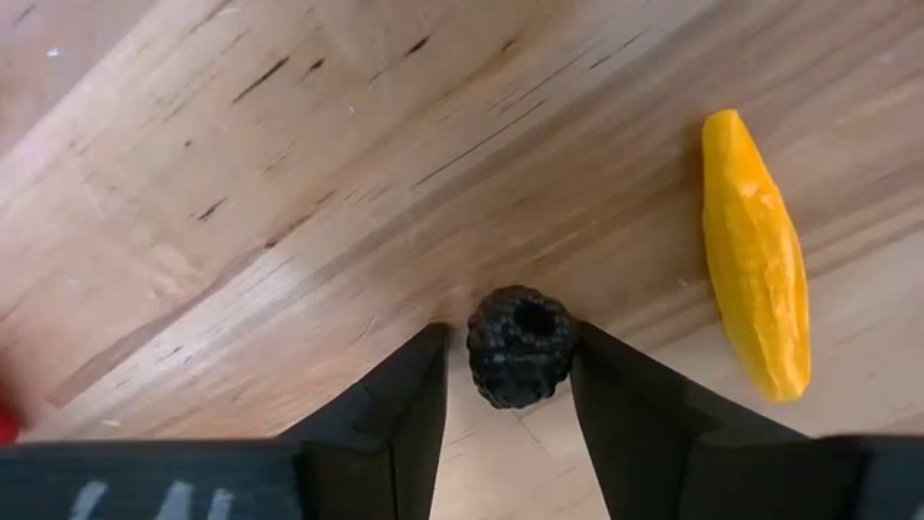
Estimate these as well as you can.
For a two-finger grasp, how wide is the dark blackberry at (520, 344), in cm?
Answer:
approximately 2.3 cm
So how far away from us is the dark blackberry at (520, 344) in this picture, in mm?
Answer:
approximately 97 mm
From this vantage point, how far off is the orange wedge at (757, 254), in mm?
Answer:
approximately 90 mm
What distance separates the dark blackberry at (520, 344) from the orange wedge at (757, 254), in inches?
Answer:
approximately 1.9 in
